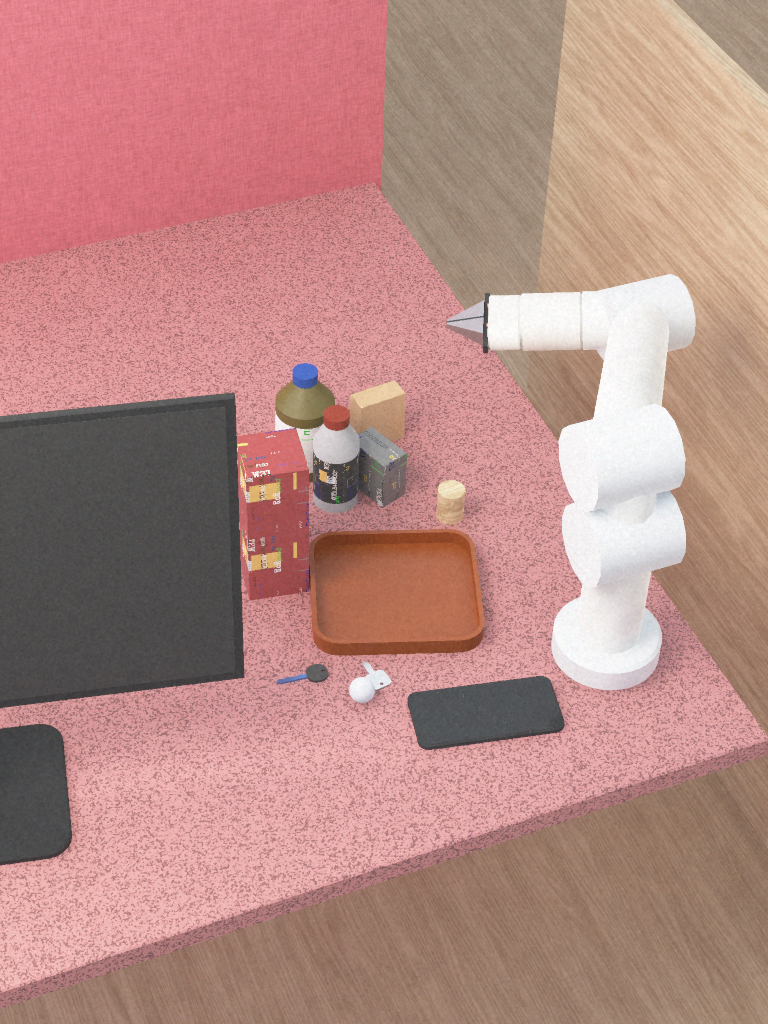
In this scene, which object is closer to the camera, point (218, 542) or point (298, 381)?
point (218, 542)

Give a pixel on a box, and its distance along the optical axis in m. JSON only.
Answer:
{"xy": [379, 410], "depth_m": 2.357}

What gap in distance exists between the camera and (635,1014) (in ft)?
8.63

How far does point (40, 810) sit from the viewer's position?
6.487 ft

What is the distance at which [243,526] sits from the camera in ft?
7.09

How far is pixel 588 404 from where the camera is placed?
302.6cm

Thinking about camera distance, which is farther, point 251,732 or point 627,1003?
point 627,1003

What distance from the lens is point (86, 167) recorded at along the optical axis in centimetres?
259.3

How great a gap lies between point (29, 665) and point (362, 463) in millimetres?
577

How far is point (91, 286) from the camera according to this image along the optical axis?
2609 millimetres

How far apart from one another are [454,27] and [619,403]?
8.546 ft

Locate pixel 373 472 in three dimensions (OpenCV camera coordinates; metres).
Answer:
(-0.012, -0.046, 2.298)

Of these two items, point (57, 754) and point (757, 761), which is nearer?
point (57, 754)

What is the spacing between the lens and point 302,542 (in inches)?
85.11

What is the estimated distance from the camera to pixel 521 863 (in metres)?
2.80

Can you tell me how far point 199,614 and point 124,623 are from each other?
7.1cm

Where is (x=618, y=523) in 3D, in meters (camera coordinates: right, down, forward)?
(0.238, 0.012, 1.994)

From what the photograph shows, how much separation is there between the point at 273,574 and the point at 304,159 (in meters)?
0.78
